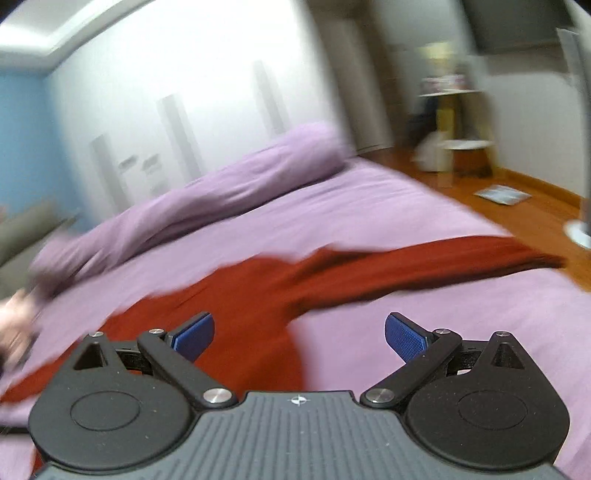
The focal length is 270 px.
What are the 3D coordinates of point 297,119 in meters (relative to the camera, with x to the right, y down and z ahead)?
(-0.011, -1.053, 2.036)

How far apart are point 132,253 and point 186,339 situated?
107.1 centimetres

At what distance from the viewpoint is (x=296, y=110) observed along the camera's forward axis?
200.5cm

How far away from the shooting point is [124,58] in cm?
163.2

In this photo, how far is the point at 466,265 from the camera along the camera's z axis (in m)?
0.280

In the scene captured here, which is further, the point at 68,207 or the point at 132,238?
the point at 68,207

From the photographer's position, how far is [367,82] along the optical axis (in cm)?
316.4

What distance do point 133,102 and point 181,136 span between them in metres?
0.608

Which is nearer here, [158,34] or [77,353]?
[77,353]

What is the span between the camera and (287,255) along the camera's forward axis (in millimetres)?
513

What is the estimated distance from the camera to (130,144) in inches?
77.33

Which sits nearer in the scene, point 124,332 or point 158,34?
point 124,332

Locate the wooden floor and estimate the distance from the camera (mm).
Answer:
(517,207), 1156 mm

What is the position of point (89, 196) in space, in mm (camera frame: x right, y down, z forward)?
(-2067, -529, 2093)

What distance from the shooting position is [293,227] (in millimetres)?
636

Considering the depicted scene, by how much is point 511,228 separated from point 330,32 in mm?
3375

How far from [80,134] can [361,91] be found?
3405mm

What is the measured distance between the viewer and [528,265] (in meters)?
0.244
